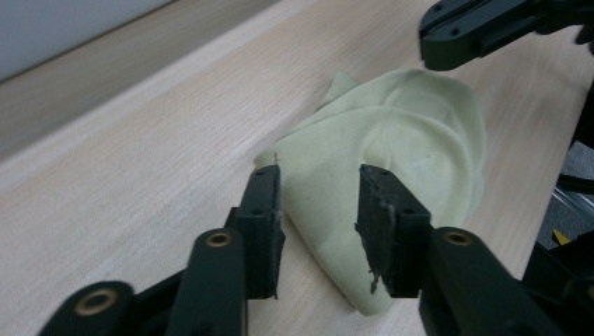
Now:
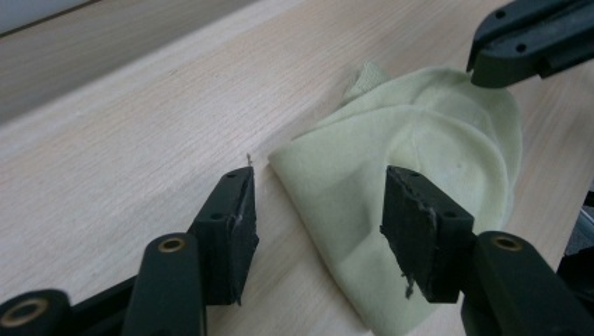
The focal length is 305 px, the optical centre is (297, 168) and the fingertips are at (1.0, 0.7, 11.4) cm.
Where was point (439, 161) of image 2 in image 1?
[409, 153]
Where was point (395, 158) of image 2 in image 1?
[368, 154]
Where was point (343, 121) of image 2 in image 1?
[317, 123]
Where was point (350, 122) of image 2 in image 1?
[323, 123]
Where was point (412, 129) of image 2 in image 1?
[382, 127]
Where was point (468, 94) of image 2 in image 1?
[433, 91]
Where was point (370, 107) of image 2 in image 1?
[342, 109]
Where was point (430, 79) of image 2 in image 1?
[397, 80]
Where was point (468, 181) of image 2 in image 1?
[437, 169]
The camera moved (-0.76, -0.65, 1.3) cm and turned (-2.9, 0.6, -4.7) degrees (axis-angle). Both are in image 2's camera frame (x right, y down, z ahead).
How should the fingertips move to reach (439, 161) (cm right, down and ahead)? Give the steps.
Same point in image 1: (409, 153)
Lens distortion: small
With the camera's turn undone = (409, 153) rotated by (2.9, -0.6, 4.7) degrees = (407, 147)
Parallax in x = 407 - 439 = -32 px
Pixels from centre = 407 - 297 = 110 px
Depth = (focal length * move right - pixels from centre * move ahead) / parallax = (305 * (-0.76) - 110 * 1.3) / (-32) = (-231.8 - 143) / (-32) = -374.8 / (-32) = 11.7 cm
Right of the camera = (x - centre x) * depth / focal length = (439 - 297) * 11.7 / 305 = 5.4 cm
Down from the camera = (y - centre y) * depth / focal length = (161 - 168) * 11.7 / 305 = -0.3 cm
Offset = (right, down, depth) - fingertips = (5.4, -0.3, 11.7) - (1.0, 0.7, 11.4) = (4.4, -1.0, 0.3) cm
Is that point where the fingertips would close? maybe
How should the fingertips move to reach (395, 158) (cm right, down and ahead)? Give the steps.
Same point in image 1: (368, 154)
Lens distortion: small
With the camera's turn undone = (368, 154) rotated by (2.9, -0.6, 4.7) degrees = (366, 144)
Parallax in x = 366 - 395 = -29 px
Pixels from centre = 366 - 297 = 69 px
Depth = (focal length * move right - pixels from centre * move ahead) / parallax = (305 * (-0.76) - 69 * 1.3) / (-29) = (-231.8 - 89.7) / (-29) = -321.5 / (-29) = 11.1 cm
Right of the camera = (x - centre x) * depth / focal length = (395 - 297) * 11.1 / 305 = 3.6 cm
Down from the camera = (y - centre y) * depth / focal length = (158 - 168) * 11.1 / 305 = -0.4 cm
Offset = (right, down, depth) - fingertips = (3.6, -0.4, 11.1) - (1.0, 0.7, 11.4) = (2.6, -1.1, -0.3) cm
Is that point where the fingertips would close? maybe
